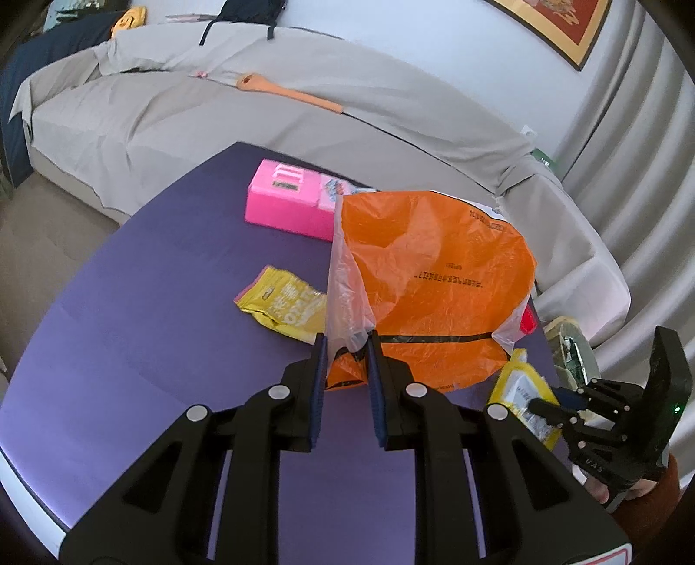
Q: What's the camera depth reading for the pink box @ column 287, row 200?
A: about 25.4 cm
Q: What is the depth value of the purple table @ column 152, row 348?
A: about 15.0 cm
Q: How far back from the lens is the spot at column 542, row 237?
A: about 56.9 cm
